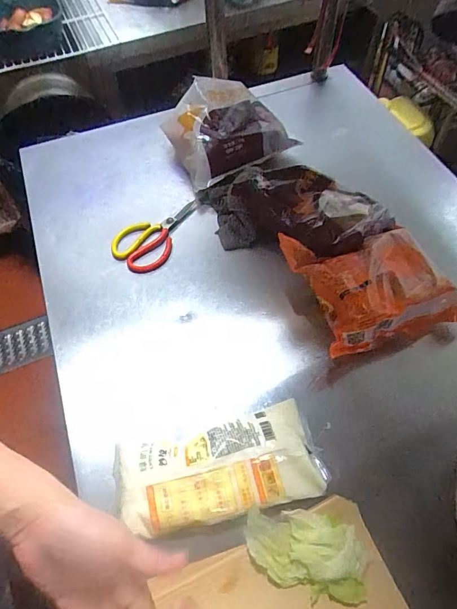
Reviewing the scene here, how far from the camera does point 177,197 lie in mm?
793

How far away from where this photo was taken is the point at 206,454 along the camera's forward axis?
0.49 meters

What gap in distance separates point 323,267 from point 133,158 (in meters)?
0.53

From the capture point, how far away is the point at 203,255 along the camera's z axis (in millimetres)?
737

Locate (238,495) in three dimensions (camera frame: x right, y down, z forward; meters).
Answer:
(0.013, 0.230, 0.476)

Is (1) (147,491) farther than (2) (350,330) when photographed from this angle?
No

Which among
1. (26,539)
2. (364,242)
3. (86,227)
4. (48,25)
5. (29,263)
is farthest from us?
(29,263)

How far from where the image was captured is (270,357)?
26.00 inches

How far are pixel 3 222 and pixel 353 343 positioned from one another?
170.6 cm

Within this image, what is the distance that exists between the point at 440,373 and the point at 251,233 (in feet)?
1.25

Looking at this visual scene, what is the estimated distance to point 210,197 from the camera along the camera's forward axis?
0.76 metres

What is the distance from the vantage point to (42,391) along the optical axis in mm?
1649

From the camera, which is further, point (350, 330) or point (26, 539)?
point (350, 330)

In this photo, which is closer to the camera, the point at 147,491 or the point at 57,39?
the point at 147,491

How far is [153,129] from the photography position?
82.3 cm

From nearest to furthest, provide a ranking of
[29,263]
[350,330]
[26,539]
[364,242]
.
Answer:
[26,539] → [350,330] → [364,242] → [29,263]

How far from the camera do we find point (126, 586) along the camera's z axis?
0.34m

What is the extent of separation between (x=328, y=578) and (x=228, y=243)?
20.58 inches

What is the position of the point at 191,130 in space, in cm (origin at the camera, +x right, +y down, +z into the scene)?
(-7.1, -33.6, 76.4)

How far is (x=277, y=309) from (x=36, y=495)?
0.43 meters

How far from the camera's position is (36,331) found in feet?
5.51

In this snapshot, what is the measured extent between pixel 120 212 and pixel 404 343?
23.31 inches

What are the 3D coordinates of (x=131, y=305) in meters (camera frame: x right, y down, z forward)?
(-0.167, 0.001, 0.680)
